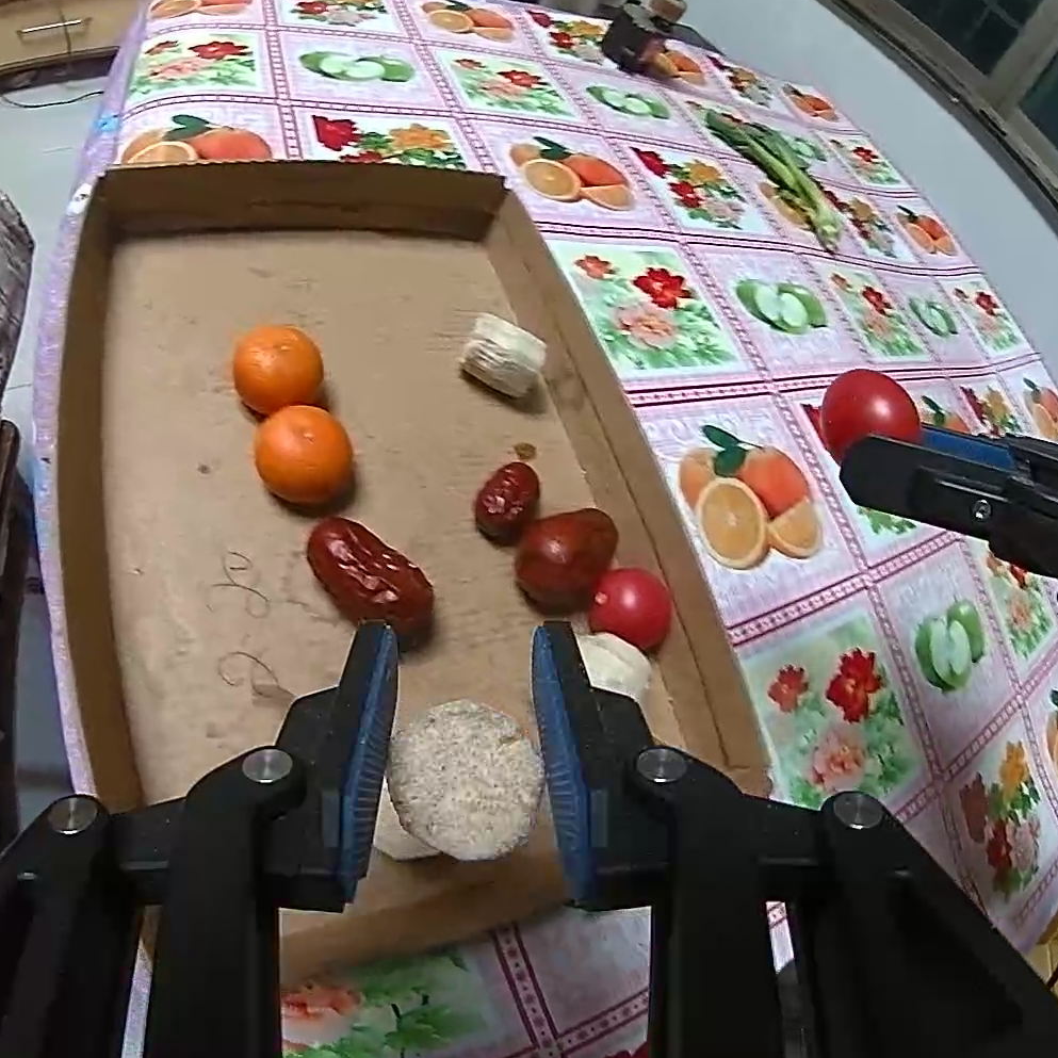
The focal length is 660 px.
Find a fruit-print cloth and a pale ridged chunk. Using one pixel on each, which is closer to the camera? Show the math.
Fruit-print cloth: pixel (794, 305), depth ≈ 40.8 cm
Pale ridged chunk: pixel (503, 354), depth ≈ 26.7 cm
Compare the depths: 26.7 < 40.8
Closer: pale ridged chunk
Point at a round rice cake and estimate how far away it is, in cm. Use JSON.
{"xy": [465, 781], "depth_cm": 10.3}
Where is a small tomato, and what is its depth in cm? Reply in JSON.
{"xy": [630, 608], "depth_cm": 22.7}
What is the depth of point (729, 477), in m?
0.309
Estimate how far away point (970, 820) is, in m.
0.244
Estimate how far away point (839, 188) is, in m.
0.568
